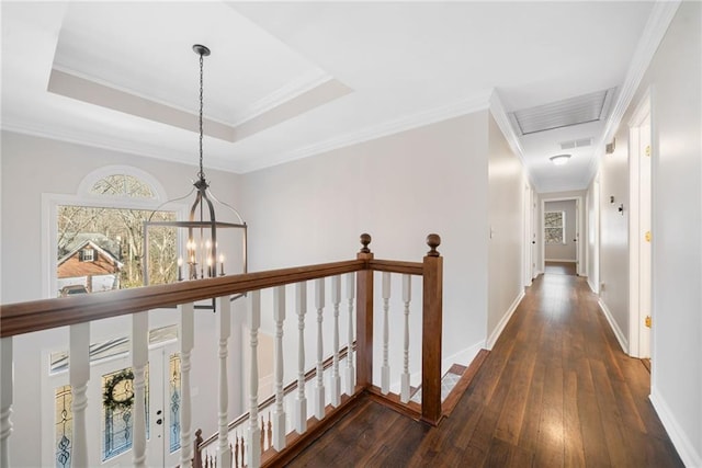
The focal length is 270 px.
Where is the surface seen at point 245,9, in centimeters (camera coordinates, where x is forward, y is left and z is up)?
(159, 61, 130)

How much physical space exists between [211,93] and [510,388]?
393 centimetres

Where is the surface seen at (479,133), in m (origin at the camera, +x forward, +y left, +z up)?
(2.56, -1.20, 0.94)

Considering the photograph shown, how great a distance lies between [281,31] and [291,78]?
1.04 metres

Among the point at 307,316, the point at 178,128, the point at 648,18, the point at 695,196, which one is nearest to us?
the point at 695,196

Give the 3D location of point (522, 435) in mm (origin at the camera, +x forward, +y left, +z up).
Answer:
(1531, -957, -1125)

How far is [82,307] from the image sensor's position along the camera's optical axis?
2.44ft

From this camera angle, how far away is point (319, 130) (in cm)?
345

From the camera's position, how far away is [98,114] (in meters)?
2.90

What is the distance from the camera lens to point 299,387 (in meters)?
1.44

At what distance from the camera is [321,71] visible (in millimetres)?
2645

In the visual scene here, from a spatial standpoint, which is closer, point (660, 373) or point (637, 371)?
point (660, 373)

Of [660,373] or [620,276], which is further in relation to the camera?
[620,276]

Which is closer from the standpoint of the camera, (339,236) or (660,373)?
(660,373)

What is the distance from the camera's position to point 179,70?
8.63 feet

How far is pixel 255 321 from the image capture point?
1.18 metres

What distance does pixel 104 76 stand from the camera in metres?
2.68

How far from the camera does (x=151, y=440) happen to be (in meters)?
3.83

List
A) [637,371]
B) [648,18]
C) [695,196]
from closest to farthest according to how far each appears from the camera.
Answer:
[695,196]
[648,18]
[637,371]

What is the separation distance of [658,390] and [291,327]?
150 inches

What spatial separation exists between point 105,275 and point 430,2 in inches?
184

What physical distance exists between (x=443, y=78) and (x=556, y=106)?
152cm

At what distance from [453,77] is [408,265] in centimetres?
172
